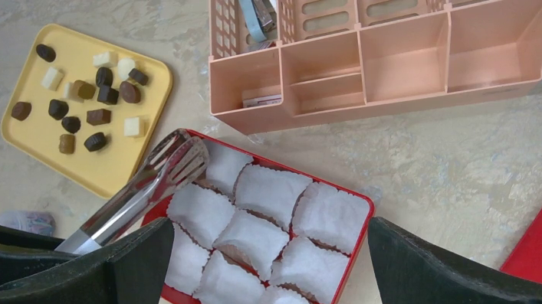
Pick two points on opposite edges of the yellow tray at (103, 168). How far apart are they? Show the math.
True size ≈ 22.4 cm
Opposite edges: (58, 171), (111, 44)
Apparent size = √((111 - 58)² + (171 - 44)²) = 138 px
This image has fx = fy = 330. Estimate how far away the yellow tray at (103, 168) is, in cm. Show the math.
Depth = focal length · true size / apparent size = 330 · 22.4 / 138 = 53.6 cm
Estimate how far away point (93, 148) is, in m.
0.504
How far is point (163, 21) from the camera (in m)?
0.509
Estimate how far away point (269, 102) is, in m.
0.423
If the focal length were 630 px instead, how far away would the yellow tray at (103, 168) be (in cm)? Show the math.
Depth = focal length · true size / apparent size = 630 · 22.4 / 138 = 102.3 cm
